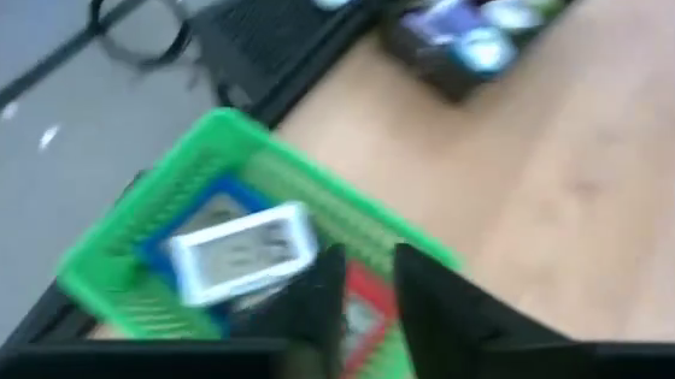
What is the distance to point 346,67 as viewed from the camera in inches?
11.03

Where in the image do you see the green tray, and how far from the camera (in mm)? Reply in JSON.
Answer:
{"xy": [230, 129], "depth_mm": 195}

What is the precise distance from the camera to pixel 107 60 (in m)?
1.038

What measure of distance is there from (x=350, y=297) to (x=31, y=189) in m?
1.006

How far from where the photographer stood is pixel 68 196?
88.8 cm

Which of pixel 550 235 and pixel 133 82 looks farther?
pixel 133 82

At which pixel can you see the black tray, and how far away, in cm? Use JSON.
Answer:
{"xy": [471, 27], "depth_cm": 25.8}

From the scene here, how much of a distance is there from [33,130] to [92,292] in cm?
104.2

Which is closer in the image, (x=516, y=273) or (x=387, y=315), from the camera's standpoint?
(x=387, y=315)

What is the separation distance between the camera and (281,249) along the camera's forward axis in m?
0.182

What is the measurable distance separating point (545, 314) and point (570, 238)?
0.052 meters

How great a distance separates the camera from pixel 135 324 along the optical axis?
160 millimetres

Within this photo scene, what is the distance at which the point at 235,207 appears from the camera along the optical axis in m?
0.206

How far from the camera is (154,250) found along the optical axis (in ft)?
0.617

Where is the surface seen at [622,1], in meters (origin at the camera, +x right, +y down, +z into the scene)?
(0.234, -0.154, 0.321)

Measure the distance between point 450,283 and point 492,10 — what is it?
9.38 inches

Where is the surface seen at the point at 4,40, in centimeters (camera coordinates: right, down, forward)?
(-92.7, -41.6, 105.4)

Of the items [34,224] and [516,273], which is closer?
[516,273]

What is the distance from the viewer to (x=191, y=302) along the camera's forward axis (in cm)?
17.4
